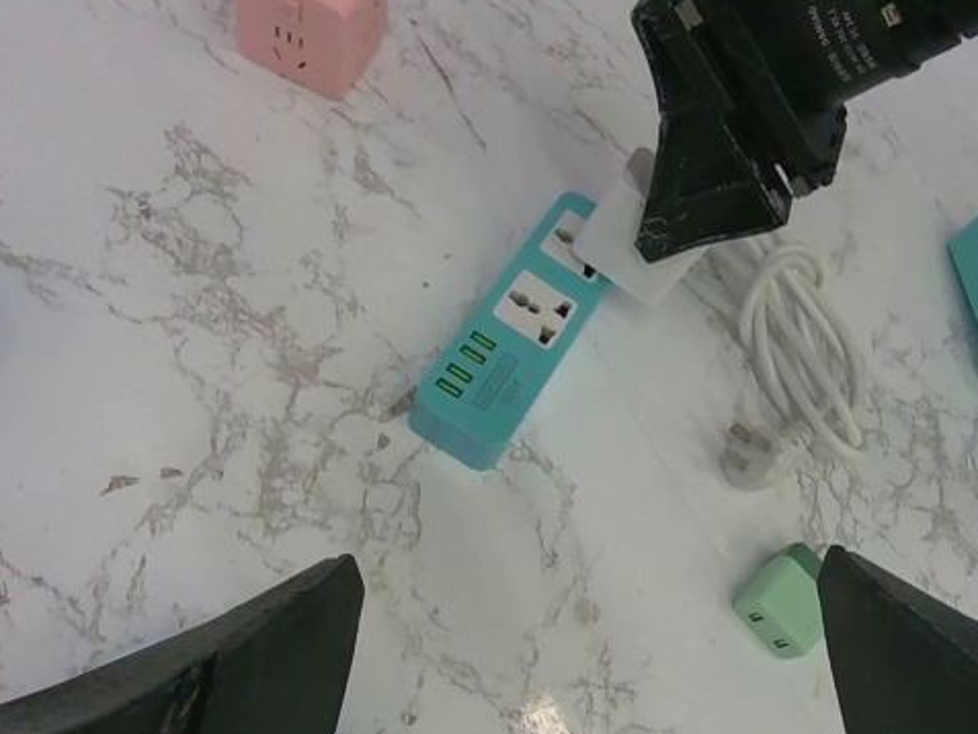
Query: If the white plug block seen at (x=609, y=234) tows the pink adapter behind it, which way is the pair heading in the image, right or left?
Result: right
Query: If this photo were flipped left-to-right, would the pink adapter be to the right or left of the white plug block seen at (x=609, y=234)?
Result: right
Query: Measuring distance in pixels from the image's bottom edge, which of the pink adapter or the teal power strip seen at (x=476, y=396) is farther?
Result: the pink adapter
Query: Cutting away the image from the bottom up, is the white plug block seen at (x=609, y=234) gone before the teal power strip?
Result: no
